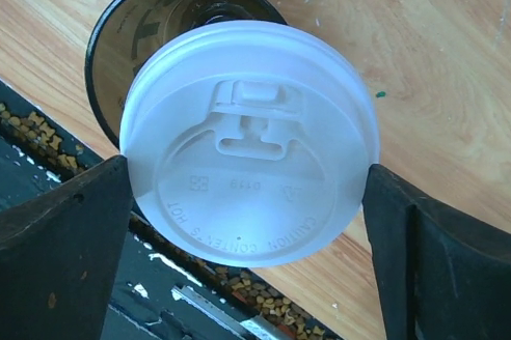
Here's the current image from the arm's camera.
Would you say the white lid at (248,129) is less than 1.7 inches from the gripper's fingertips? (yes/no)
Yes
